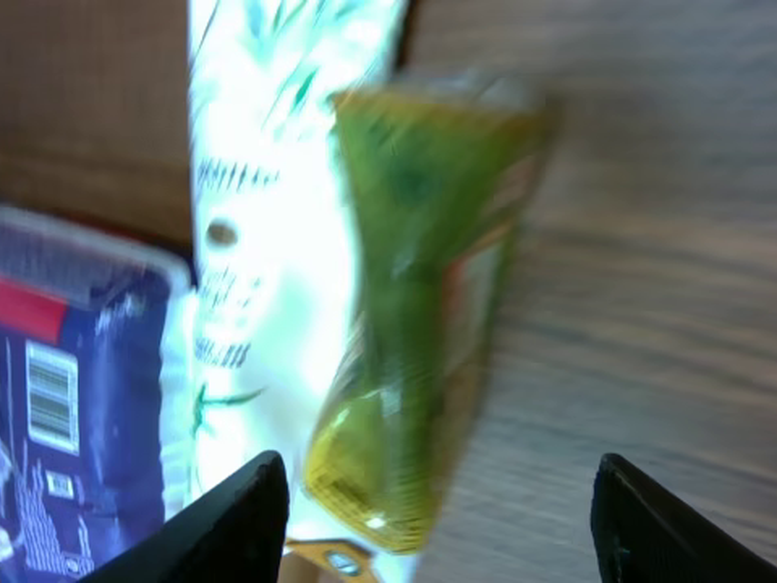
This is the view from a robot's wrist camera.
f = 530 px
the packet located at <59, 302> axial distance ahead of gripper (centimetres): 6.3
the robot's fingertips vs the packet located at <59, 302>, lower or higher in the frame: lower
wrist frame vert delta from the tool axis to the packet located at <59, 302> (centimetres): up: 0.5
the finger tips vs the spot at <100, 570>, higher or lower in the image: higher
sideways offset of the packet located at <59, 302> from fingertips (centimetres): left: 11.0
